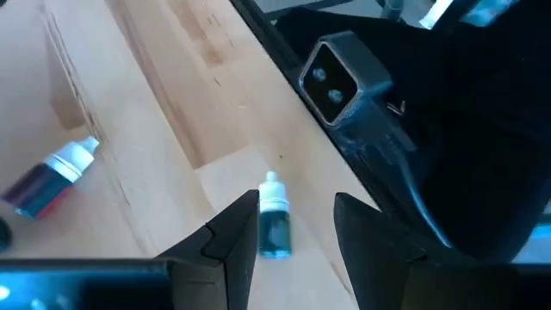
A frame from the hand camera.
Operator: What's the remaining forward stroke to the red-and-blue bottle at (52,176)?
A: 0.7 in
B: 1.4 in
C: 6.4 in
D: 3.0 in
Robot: B
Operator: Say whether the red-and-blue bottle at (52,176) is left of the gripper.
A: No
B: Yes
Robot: B
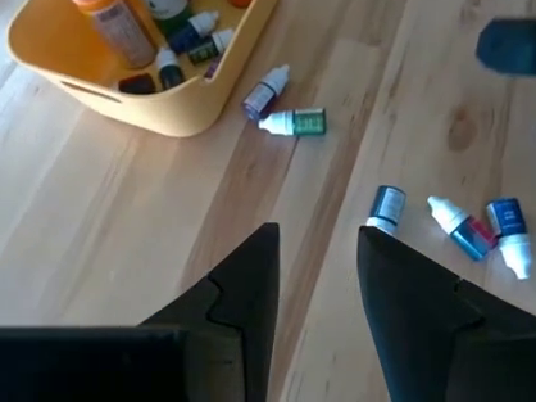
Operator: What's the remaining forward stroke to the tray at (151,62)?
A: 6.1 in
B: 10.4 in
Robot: B
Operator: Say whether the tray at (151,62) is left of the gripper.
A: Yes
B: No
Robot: A
